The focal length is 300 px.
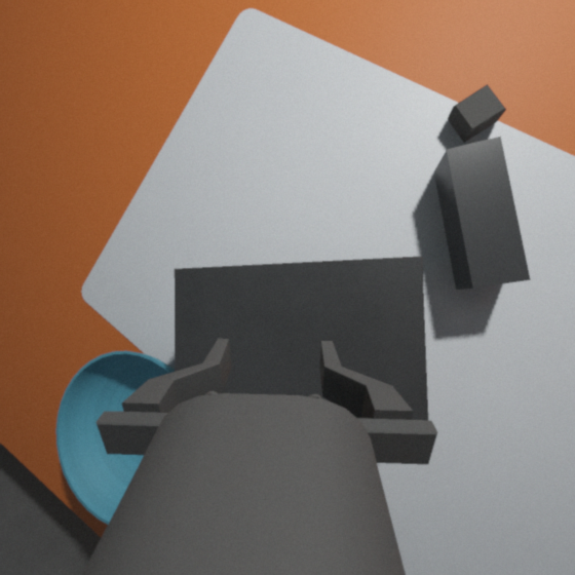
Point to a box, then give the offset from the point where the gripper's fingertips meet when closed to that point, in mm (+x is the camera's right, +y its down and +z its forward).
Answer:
(302, 315), offset (17, -15, 53)

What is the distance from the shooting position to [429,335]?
0.911ft

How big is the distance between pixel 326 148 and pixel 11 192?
44.1 cm

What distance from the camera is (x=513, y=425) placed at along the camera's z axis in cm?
25.9

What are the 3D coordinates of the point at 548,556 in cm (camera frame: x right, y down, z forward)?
(22.1, 22.7, 25.0)

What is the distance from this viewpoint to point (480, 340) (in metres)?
0.267

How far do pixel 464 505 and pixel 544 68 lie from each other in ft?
1.304

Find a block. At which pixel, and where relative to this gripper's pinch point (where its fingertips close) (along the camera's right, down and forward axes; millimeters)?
(480,216), offset (158, -91, 78)

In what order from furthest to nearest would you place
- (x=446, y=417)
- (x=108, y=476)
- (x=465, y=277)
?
(x=108, y=476), (x=446, y=417), (x=465, y=277)

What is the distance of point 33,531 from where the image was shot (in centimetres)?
46.6

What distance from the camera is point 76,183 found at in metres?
0.388

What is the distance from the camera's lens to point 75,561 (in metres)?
0.457

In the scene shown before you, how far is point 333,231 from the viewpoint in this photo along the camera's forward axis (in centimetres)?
30.3

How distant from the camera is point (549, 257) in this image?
0.841 feet

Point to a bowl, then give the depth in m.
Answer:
(82,435), 0.337 m

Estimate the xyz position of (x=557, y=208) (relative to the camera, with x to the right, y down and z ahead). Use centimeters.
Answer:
(23.4, -6.8, 25.6)

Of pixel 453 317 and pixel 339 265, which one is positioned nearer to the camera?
pixel 339 265

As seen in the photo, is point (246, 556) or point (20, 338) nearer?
point (246, 556)

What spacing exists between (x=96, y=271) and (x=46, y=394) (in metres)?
0.178

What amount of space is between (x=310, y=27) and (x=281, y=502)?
1.356ft
